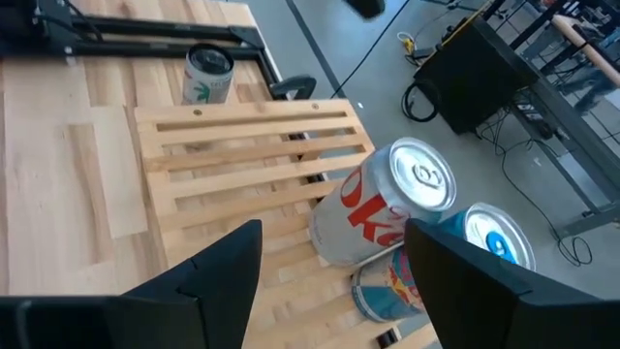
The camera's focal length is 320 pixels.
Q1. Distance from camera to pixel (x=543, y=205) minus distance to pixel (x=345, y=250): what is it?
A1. 6.8 feet

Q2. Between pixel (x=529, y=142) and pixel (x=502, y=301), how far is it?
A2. 10.5 feet

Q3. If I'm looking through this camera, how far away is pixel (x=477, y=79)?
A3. 6.9 feet

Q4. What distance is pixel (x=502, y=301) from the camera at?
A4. 0.2 feet

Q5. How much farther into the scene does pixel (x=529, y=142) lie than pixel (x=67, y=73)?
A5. 7.2 feet

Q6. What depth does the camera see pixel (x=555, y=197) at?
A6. 8.0 feet

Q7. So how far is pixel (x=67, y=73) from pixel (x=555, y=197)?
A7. 10.0 feet

